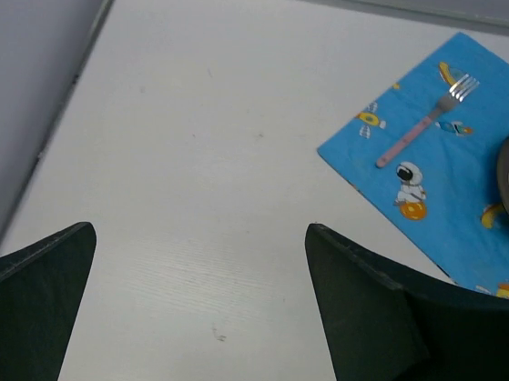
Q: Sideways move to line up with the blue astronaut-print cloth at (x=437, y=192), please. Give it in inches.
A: 11.8 in to the right
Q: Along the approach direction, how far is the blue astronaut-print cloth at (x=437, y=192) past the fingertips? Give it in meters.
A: 0.212 m
